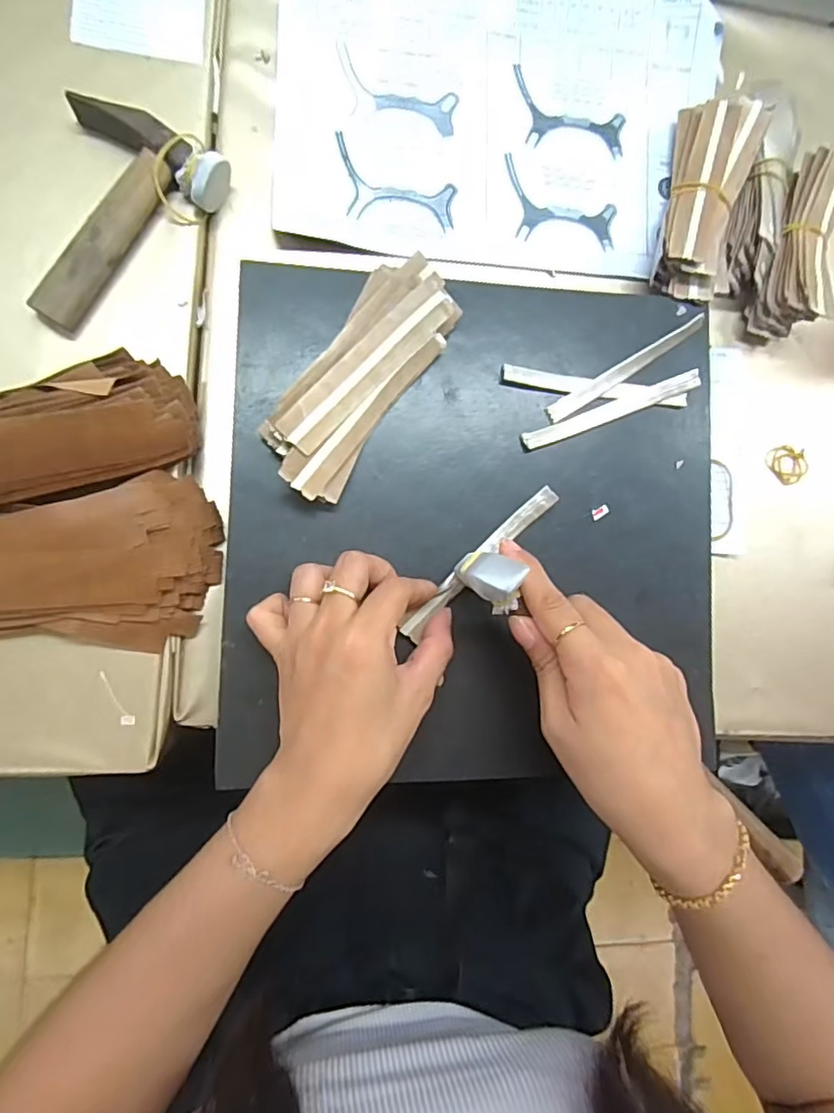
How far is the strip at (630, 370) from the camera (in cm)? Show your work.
Edge pixels: (548, 419), (704, 319)
Physical size: about 11.8 cm
Size in the image = sqrt((704 - 548)^2 + (419 - 319)^2) = 185 px
Focal length: about 560 px
Depth = focal length * physical size / size in the image = 560 * 11.8 / 185 = 35.7 cm
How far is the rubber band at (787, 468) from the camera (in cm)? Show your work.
Edge pixels: (766, 465), (808, 465)
Physical size: about 3.0 cm
Size in the image = 808 - 766 = 42 px
Depth = focal length * physical size / size in the image = 560 * 3.0 / 42 = 40.0 cm
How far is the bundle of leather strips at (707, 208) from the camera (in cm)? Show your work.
Edge pixels: (737, 94), (669, 294)
Physical size: about 14.2 cm
Size in the image = sqrt((737 - 669)^2 + (294 - 94)^2) = 211 px
Depth = focal length * physical size / size in the image = 560 * 14.2 / 211 = 37.7 cm
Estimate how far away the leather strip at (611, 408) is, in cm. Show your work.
Edge pixels: (521, 443), (700, 378)
Physical size: about 11.9 cm
Size in the image = sqrt((700 - 521)^2 + (443 - 378)^2) = 190 px
Depth = focal length * physical size / size in the image = 560 * 11.9 / 190 = 35.1 cm
